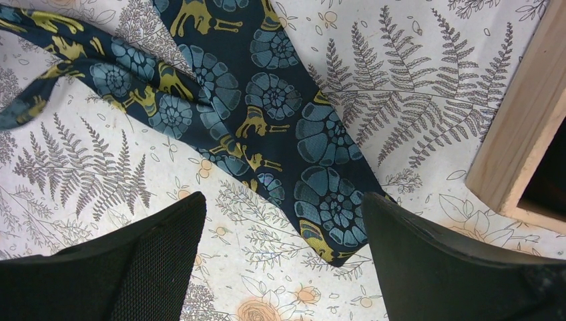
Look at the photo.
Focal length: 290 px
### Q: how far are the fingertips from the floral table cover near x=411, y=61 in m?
0.121 metres

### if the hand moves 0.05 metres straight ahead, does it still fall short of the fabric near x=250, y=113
Yes

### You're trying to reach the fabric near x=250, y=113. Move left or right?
Left

